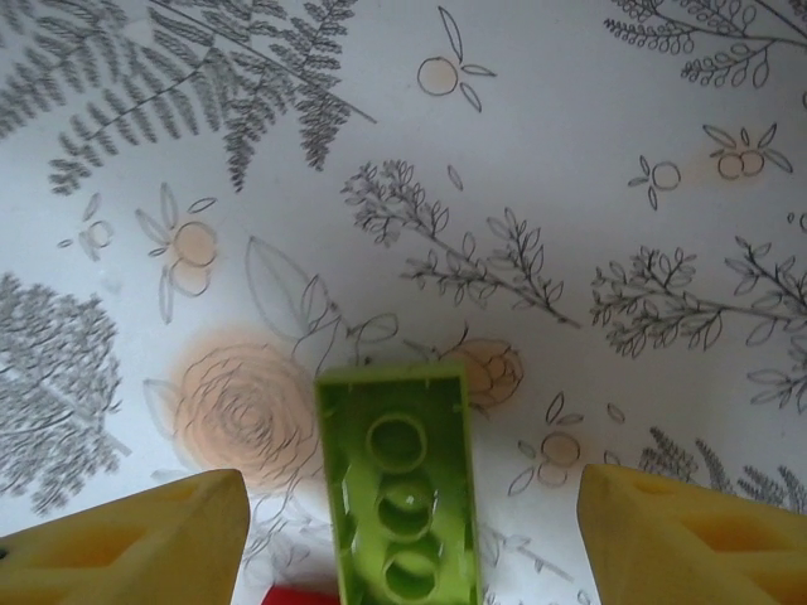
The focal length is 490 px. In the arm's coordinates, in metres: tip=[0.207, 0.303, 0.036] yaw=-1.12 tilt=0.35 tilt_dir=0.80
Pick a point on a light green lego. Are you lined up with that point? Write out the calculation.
Light green lego: pixel (401, 498)
Where the gripper would land: (419, 463)
Gap right in the picture ~ -0.004 m
Gap up in the picture ~ -0.009 m
Picture right, in the arm's axes = (cos(yaw), sin(yaw)) = (cos(-1.12), sin(-1.12)) = (0.436, -0.900)
Picture up, in the arm's axes = (-sin(yaw), cos(yaw)) = (0.900, 0.436)
Move = gap right * picture right + gap up * picture up = -0.004 * (0.436, -0.900) + (-0.009) * (0.900, 0.436) = (-0.010, 0.000) m
Goal = tip + move = (0.207, 0.303) + (-0.010, 0.000) = (0.197, 0.303) m
Distance to move = sqrt((-0.010)**2 + 0.000**2) = 0.010 m
Lined up (within 0.02 m)? 0.010 < 0.02, so yes
